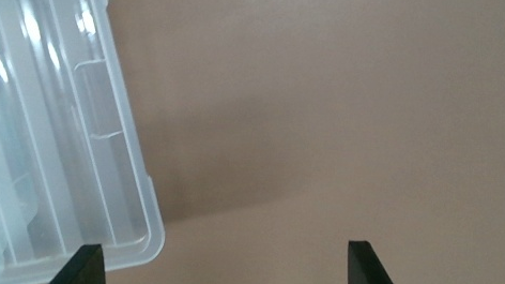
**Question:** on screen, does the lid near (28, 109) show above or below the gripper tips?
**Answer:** above

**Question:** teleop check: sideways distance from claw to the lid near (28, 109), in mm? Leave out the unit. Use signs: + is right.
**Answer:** -244

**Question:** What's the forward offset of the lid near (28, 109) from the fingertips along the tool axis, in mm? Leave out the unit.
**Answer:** 313

